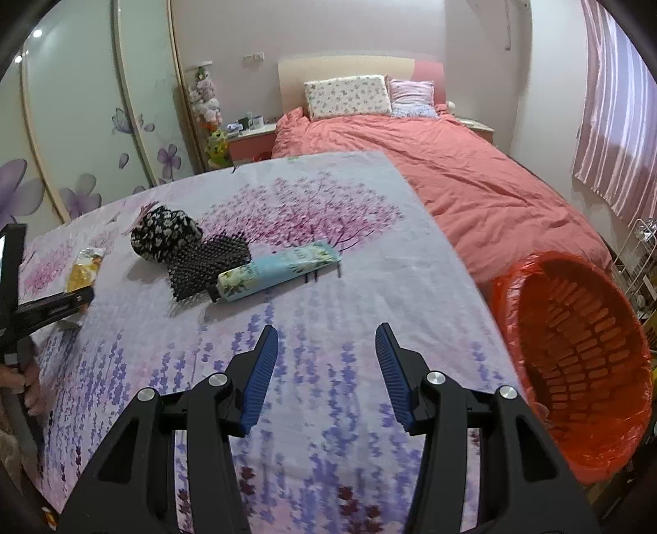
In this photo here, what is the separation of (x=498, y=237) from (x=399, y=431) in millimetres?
685

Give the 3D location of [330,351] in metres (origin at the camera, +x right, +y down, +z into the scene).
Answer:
(0.001, 0.055, 0.163)

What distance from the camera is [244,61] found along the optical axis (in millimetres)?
1489

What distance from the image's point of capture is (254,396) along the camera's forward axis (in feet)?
0.247

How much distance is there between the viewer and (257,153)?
1792 mm

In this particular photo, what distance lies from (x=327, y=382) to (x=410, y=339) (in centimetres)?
6.3

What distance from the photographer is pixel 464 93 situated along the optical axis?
179.5 cm

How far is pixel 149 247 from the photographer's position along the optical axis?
0.726 ft

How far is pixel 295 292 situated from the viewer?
0.202 m

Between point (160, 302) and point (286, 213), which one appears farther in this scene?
point (286, 213)

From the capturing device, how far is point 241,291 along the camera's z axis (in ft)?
0.619

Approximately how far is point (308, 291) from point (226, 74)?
2.290 m

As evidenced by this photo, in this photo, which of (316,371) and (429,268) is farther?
(429,268)

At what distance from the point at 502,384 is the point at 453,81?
105.31 inches

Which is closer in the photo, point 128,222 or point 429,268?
point 429,268

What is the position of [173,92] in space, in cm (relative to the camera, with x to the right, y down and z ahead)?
(-127.2, -144.3, 139.5)

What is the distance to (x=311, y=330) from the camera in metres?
0.176
